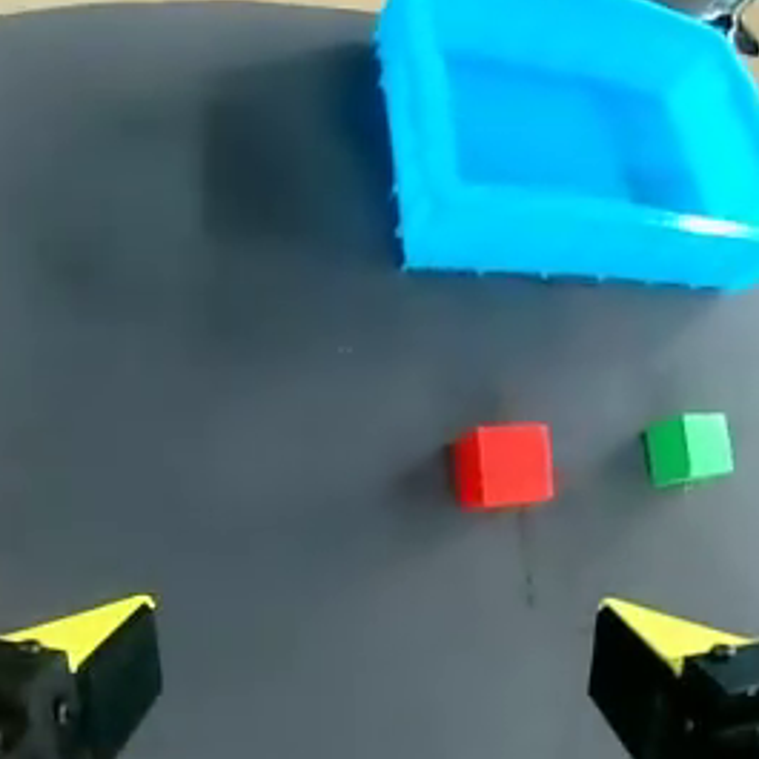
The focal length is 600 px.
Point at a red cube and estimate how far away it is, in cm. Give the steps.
Position in the image: (502, 459)
Opposite edges: (502, 425), (502, 508)
Size in pixels = 508 - 425 = 83 px
Physical size ≈ 3.2 cm
Depth = focal length × physical size / size in pixels = 600 × 3.2 / 83 = 23.1 cm
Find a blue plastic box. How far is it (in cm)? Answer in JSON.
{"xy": [585, 130], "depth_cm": 32.1}
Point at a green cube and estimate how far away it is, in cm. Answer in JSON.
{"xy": [685, 448], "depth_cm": 24.9}
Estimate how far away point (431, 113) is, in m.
0.22
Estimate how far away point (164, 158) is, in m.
0.26
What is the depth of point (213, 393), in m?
0.24
